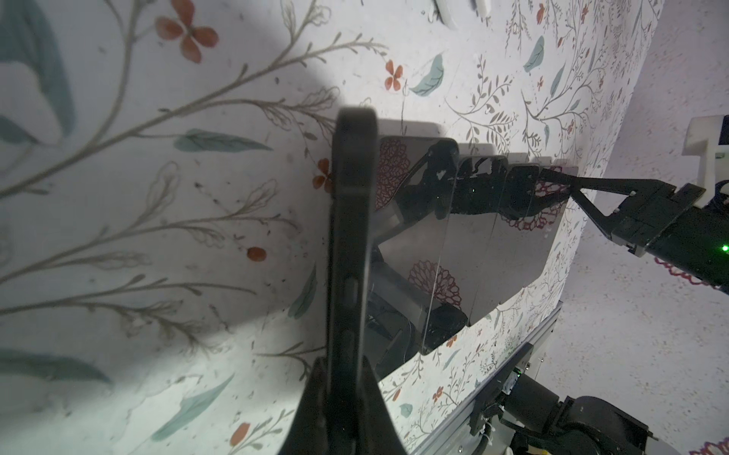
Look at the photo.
> How far does the camera sit from point (x=194, y=333) in cm?
9.5 centimetres.
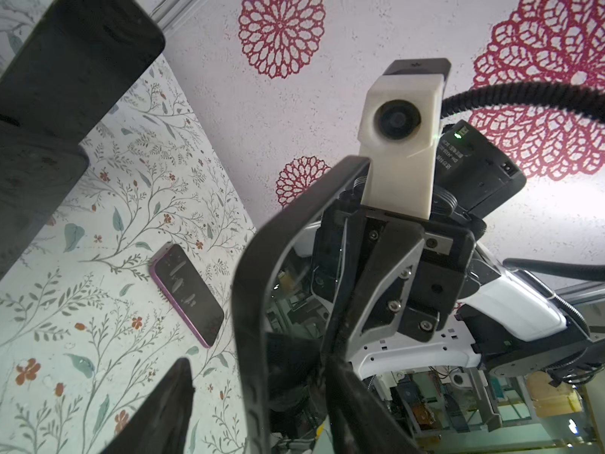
> How far does the camera sit from point (x=108, y=41) in cm?
17.9 centimetres.
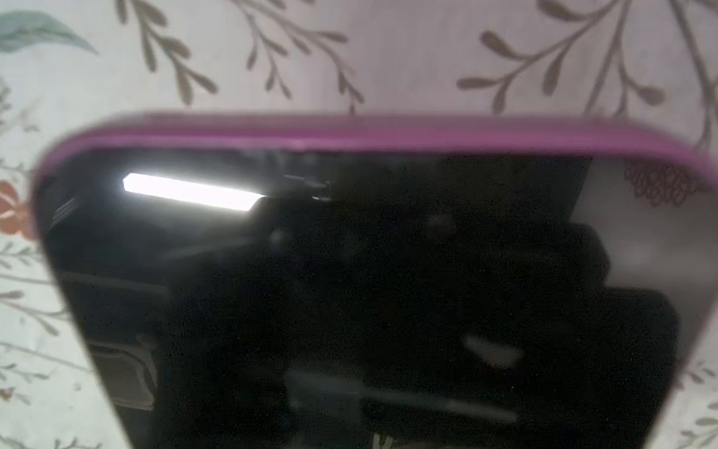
> How far does the camera sit from point (x=267, y=100) in cm?
8.8 centimetres.
